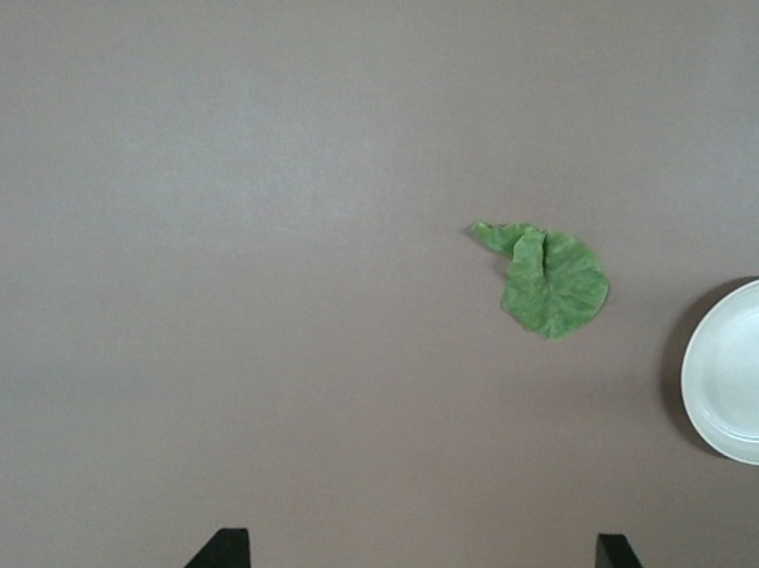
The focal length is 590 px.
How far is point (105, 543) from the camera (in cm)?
65.7
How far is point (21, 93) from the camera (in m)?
0.565
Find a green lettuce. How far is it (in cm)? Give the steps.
Position in the image: (555, 290)
Edge pixels: (528, 224), (570, 332)
Size in the image = √((570 − 528)² + (332 − 224)²) = 116 px
Real size ≈ 11.7 cm
Depth = focal length × real size ÷ size in the image = 590 × 11.7 ÷ 116 = 59.5 cm
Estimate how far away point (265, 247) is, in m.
0.593
